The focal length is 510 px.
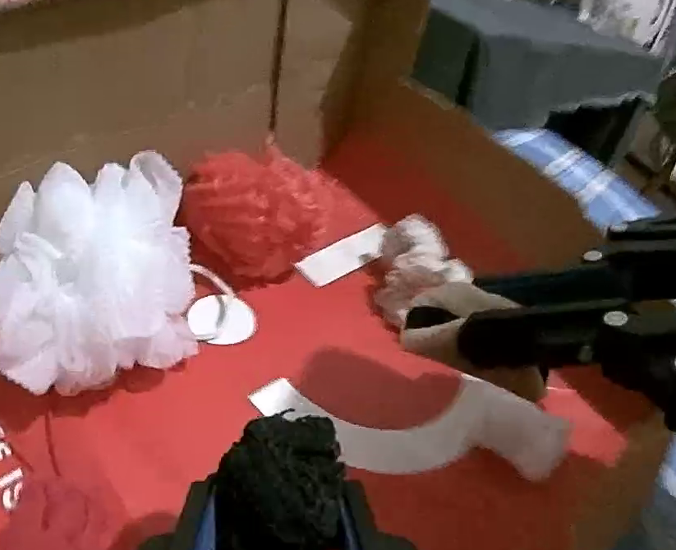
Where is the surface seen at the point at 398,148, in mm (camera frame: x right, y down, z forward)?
(39, -81, 313)

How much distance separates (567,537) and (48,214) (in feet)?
0.804

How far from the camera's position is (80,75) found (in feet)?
0.604

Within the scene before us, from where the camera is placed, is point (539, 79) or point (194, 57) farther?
point (539, 79)

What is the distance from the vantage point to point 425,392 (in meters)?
0.228

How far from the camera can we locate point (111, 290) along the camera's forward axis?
0.545ft

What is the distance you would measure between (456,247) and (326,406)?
0.439 feet

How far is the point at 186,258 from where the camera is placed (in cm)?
19.7

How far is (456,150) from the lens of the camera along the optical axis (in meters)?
0.282

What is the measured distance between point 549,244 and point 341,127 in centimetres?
15.2

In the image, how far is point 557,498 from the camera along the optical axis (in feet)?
0.658

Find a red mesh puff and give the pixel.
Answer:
[260,218]

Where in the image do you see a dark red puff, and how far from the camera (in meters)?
(43, 538), 0.120 meters

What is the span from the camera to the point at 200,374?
20.8 centimetres

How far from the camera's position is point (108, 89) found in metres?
0.199

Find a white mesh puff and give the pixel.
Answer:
[88,284]

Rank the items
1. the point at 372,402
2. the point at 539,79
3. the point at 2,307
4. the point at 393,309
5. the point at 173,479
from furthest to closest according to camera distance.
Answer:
the point at 539,79, the point at 393,309, the point at 372,402, the point at 173,479, the point at 2,307

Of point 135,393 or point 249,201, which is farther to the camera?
point 249,201

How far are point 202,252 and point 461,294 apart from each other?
14.3 cm

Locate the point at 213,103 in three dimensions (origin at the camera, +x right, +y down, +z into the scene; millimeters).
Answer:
(-61, -91, 247)

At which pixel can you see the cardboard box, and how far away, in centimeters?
(75, 127), 19.8 centimeters

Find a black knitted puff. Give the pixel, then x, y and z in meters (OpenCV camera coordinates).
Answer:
(279, 497), at (-0.012, 0.046, 0.097)
